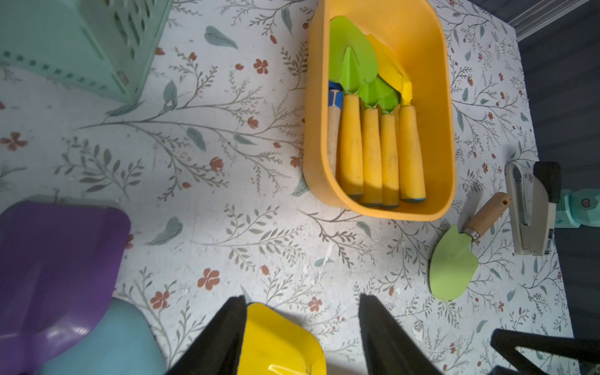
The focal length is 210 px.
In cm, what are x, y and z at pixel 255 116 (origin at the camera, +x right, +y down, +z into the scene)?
(-4.4, -6.7, 21.2)

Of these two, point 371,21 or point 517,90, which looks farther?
point 517,90

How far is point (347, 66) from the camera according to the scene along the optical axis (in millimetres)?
228

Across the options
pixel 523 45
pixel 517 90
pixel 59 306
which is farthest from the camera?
pixel 523 45

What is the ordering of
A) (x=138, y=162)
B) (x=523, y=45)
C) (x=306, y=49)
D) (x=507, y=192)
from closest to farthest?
(x=138, y=162) → (x=306, y=49) → (x=507, y=192) → (x=523, y=45)

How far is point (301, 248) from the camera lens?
8.37 inches

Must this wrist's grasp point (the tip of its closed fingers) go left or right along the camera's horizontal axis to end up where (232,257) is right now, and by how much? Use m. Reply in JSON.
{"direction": "left", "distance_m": 0.059}

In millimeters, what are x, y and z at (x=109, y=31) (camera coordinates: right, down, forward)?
(-110, -85, 122)

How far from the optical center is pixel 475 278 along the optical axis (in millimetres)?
314

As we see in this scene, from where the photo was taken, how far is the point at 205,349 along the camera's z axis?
0.210 ft

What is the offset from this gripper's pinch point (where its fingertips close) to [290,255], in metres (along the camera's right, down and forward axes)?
(-0.009, 0.012, 0.112)

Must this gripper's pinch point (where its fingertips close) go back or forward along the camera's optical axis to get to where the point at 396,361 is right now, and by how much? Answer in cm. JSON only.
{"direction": "back", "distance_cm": 3.4}

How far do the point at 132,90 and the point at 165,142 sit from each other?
41 mm

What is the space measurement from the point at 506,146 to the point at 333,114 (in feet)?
1.32

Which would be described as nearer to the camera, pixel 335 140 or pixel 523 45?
pixel 335 140

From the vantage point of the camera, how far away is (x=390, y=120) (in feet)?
0.79

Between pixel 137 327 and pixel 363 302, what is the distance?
0.16 meters

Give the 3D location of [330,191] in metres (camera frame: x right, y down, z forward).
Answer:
(0.025, 0.003, 0.170)

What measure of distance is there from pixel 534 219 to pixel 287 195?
42.7 cm

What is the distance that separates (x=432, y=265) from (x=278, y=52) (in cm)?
30.9

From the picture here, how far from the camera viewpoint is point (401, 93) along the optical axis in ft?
0.79

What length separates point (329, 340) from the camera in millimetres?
211

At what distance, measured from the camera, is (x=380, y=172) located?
0.745 ft

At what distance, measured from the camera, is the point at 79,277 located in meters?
0.13

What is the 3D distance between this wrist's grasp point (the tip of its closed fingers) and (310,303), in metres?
0.13

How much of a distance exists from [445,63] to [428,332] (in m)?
0.30

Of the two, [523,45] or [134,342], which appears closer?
[134,342]
